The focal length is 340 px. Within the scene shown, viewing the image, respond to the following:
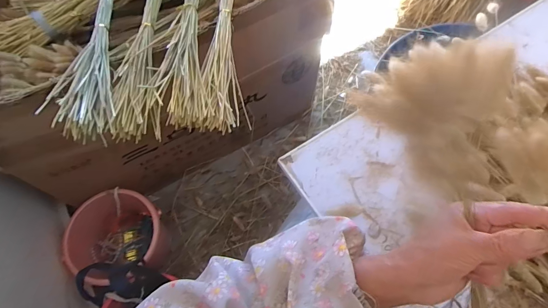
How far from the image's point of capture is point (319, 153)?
549 mm

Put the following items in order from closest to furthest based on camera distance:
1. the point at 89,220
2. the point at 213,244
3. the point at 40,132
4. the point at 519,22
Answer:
the point at 40,132 < the point at 519,22 < the point at 89,220 < the point at 213,244

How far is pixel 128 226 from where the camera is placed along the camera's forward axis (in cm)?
90.3

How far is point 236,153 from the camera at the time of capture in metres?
1.046

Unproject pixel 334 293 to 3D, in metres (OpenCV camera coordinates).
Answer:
(0.053, 0.122, 0.297)

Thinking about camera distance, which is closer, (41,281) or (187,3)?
(187,3)

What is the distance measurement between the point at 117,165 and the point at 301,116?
0.552 metres

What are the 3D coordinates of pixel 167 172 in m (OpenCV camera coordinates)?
(-0.297, 0.050, 0.948)

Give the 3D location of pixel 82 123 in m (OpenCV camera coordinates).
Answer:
(-0.235, -0.037, 0.420)

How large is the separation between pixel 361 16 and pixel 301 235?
1541mm

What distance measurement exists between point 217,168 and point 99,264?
1.320 ft

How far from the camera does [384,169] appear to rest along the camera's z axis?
0.536m

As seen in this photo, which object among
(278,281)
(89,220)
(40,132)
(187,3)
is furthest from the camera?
(89,220)

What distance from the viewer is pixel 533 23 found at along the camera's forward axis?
0.643 m

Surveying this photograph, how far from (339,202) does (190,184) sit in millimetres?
600

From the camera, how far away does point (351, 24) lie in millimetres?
1649

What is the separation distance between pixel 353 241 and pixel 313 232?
4.1cm

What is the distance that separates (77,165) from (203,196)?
0.366 meters

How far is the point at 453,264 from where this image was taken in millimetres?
271

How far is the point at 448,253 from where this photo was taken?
0.271m

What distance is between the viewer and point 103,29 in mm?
535

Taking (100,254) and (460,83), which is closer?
(460,83)

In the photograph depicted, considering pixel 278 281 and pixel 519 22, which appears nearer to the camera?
pixel 278 281
